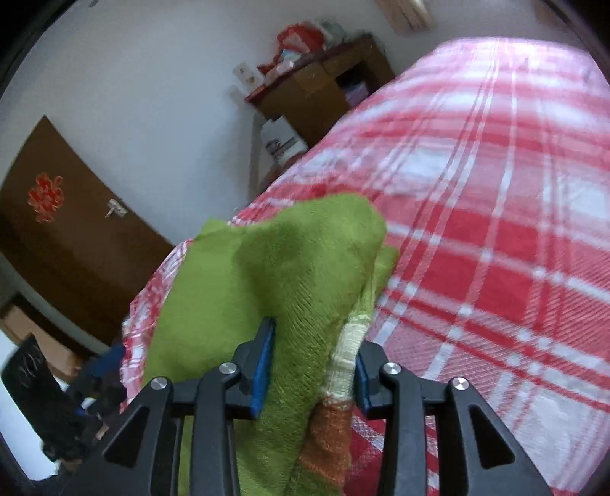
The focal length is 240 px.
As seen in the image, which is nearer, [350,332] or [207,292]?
[350,332]

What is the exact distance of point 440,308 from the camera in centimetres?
9.9

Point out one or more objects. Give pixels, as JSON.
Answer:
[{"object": "brown door", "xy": [69, 237]}]

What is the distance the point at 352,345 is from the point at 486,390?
0.06 meters

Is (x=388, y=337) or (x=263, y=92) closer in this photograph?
(x=388, y=337)

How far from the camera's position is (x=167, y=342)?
0.15m

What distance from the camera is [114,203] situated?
3.608 ft

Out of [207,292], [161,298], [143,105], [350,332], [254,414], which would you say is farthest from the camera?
[143,105]

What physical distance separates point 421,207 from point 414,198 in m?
0.01

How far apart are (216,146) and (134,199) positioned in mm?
698

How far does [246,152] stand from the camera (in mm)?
1595

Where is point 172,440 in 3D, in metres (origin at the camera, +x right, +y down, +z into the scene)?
(-0.044, 0.059, 0.051)

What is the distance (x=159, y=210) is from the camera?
4.524 feet

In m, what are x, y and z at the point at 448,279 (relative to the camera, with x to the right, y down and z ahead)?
(0.073, 0.009, 0.105)

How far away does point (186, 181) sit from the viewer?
56.14 inches

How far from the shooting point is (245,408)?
64mm

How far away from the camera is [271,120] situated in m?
1.49

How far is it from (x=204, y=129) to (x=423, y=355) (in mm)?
1801
